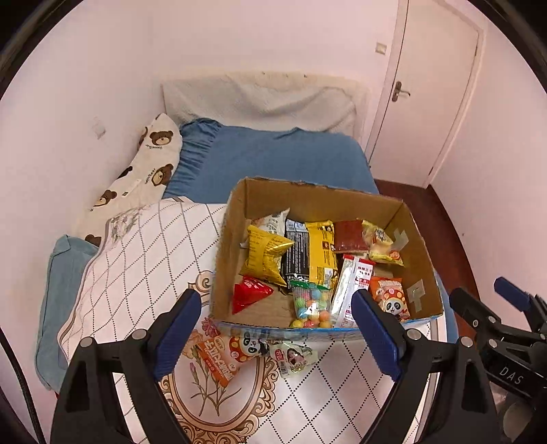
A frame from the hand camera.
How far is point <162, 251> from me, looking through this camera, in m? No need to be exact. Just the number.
0.36
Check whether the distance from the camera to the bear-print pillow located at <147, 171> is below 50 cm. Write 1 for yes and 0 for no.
0
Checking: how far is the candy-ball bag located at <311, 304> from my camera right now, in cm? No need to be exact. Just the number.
29
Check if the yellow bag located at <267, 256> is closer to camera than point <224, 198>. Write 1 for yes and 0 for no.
1
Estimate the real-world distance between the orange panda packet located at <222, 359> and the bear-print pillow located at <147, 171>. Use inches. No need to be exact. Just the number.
41
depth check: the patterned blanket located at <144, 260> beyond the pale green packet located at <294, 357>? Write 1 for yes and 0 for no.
1
